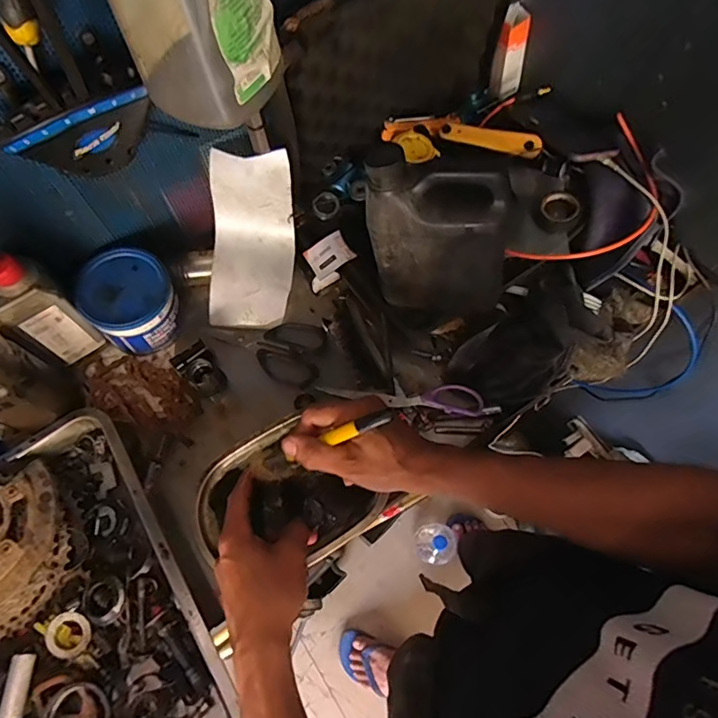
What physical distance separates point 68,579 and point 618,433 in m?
0.975

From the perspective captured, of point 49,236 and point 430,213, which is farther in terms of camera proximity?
point 49,236

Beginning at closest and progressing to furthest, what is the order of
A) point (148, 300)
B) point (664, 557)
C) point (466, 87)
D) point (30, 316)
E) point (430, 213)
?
1. point (664, 557)
2. point (430, 213)
3. point (30, 316)
4. point (148, 300)
5. point (466, 87)

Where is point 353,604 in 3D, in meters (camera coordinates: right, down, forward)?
(-0.015, 0.628, 1.300)

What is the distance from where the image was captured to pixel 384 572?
4.334ft

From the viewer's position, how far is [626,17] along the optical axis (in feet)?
1.868

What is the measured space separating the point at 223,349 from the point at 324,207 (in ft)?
0.760

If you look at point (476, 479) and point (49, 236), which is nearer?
point (476, 479)

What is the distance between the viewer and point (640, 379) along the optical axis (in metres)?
0.847

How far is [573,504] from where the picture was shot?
403 mm

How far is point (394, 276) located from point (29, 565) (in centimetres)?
46.4

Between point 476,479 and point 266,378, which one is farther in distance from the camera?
point 266,378

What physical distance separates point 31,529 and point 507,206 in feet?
1.812

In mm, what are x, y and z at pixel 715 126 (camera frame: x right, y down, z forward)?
(401, -261, 571)

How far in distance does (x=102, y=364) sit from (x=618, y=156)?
0.693 metres

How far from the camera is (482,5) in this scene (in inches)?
23.73

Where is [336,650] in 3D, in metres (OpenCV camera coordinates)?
(-0.056, 0.726, 1.266)

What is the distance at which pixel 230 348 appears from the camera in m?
0.666

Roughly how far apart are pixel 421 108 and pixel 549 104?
0.177 metres

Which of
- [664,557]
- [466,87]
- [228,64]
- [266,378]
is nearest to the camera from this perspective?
[228,64]

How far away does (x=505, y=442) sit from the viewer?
1.424 m

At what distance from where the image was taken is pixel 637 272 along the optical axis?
2.108 ft

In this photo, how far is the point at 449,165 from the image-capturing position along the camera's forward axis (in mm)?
666
